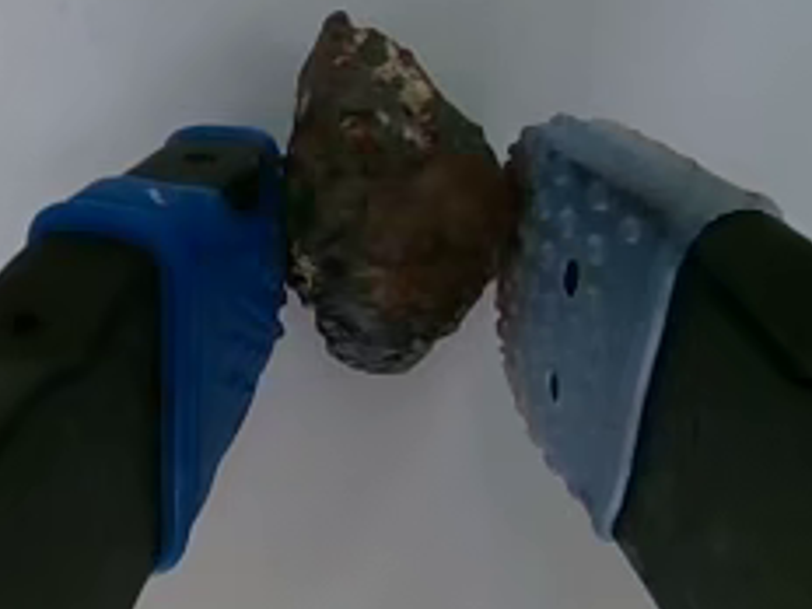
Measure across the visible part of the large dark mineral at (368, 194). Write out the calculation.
True span ≈ 2.1 cm
Edges: (288, 194), (512, 194)
Apparent span = 512 - 288 = 224 px
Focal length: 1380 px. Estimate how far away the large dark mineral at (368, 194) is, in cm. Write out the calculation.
Distance from the camera = focal length * true span / apparent span = 1380 * 2.1 / 224 = 12.9 cm
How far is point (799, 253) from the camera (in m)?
0.103
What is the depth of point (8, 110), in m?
0.116
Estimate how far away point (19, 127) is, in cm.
11.7
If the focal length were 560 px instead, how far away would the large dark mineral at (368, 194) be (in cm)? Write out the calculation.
Distance from the camera = focal length * true span / apparent span = 560 * 2.1 / 224 = 5.2 cm
